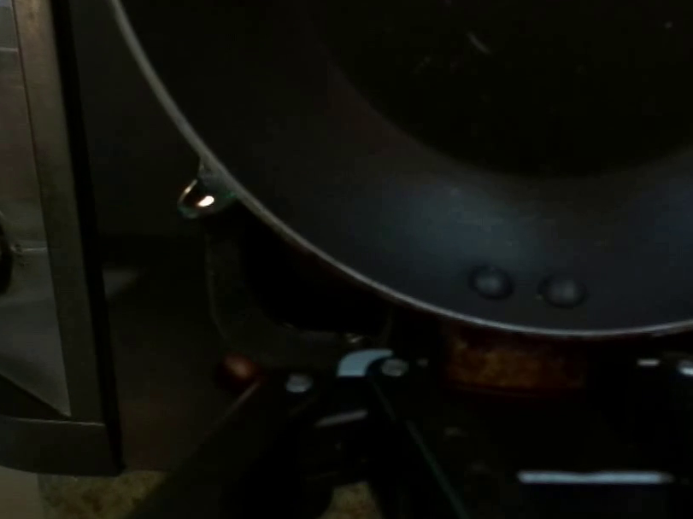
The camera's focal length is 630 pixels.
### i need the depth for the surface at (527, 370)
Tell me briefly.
0.14m or so.

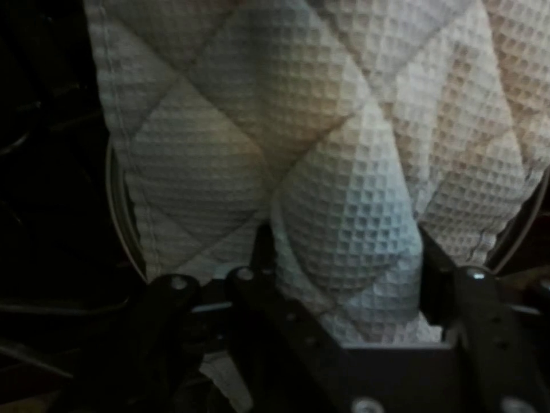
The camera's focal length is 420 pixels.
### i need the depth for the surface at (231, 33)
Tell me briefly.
0.13m or so.

